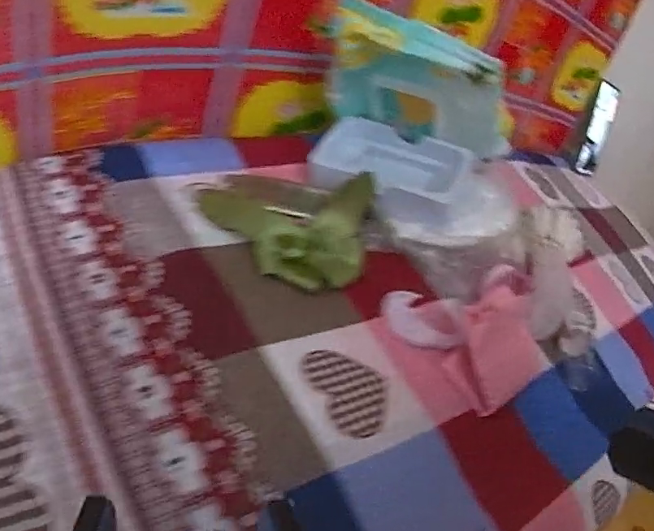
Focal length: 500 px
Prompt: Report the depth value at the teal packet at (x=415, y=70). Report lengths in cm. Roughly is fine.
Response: Maybe 36 cm.

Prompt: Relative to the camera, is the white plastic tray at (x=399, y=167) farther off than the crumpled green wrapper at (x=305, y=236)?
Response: yep

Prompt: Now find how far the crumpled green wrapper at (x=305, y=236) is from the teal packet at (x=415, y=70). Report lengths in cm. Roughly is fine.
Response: Somewhere around 16 cm.

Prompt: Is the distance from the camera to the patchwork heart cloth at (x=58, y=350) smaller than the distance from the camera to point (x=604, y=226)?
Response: yep

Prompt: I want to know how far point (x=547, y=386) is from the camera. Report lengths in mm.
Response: It's roughly 350 mm from the lens.

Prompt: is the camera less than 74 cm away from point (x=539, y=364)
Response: yep

